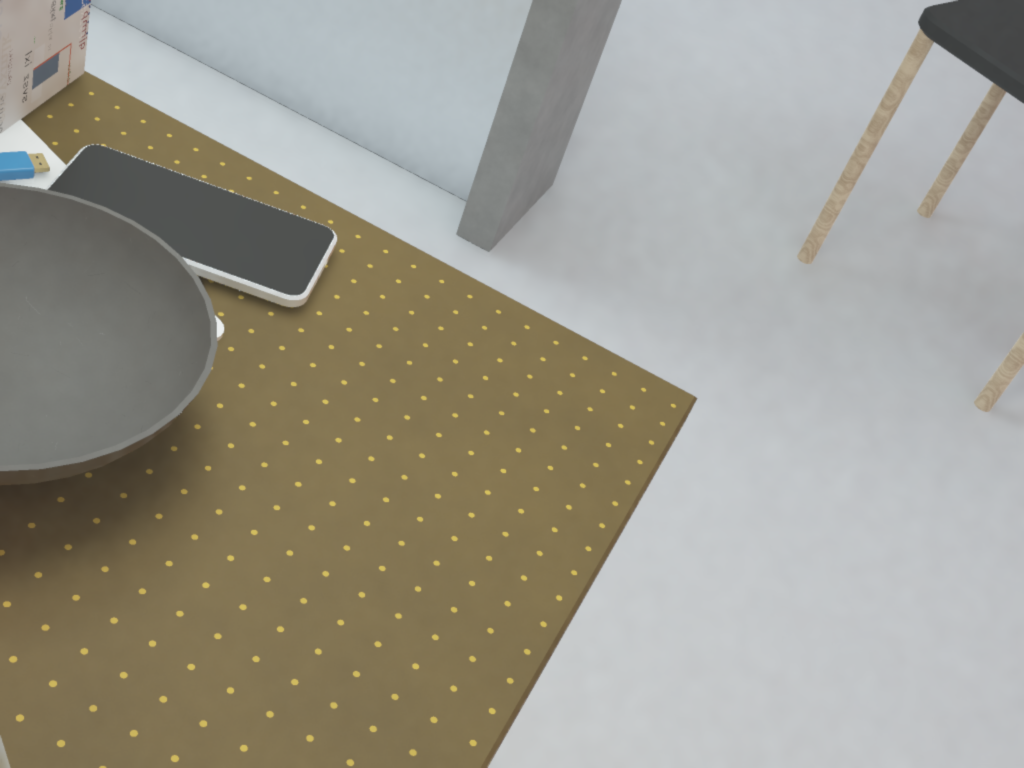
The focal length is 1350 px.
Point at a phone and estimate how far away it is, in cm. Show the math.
Pixel: (206, 224)
Opposite edges: (56, 176), (321, 272)
Size in the image = √((321 - 56)² + (272 - 176)²) = 282 px
Actual size ≈ 15.6 cm
Distance from the camera = focal length · actual size / size in the image = 1350 · 15.6 / 282 = 74.7 cm
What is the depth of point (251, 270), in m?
0.738
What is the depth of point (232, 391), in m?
0.683
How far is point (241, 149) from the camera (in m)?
2.023
